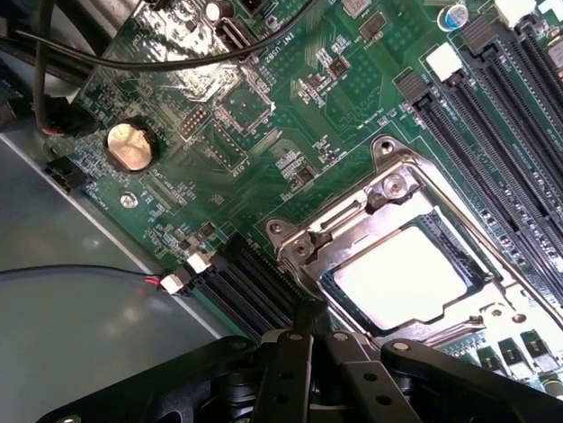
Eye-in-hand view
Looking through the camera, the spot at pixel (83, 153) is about 162 millimetres away.
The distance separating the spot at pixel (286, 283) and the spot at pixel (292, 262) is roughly 16 millimetres.
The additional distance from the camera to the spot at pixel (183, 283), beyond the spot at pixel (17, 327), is 37 millimetres.
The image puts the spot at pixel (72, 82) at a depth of 153 millimetres.
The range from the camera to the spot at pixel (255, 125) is 139 millimetres.
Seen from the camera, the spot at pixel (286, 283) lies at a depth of 169 millimetres.
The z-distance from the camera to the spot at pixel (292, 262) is 158 millimetres.
